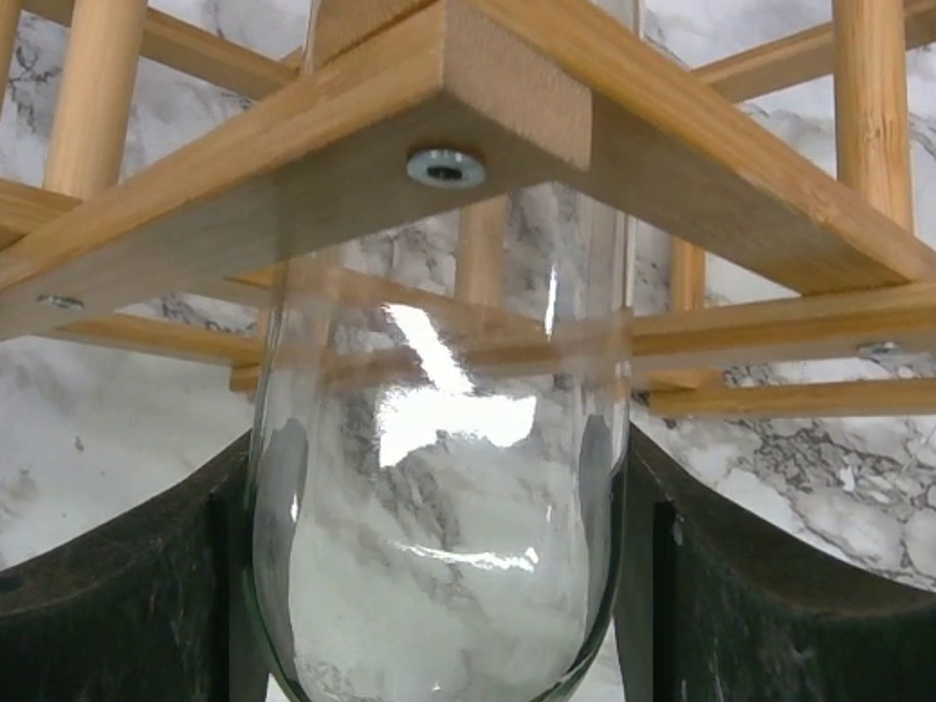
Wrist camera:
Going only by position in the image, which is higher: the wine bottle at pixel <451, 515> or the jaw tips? In the image, the jaw tips appear higher than the wine bottle at pixel <451, 515>.
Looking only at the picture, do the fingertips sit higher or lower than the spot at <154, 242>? The fingertips are lower in the picture.
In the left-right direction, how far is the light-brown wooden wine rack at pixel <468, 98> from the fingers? 0.4 cm right.
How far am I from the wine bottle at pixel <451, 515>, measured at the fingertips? I estimate 4.7 cm.
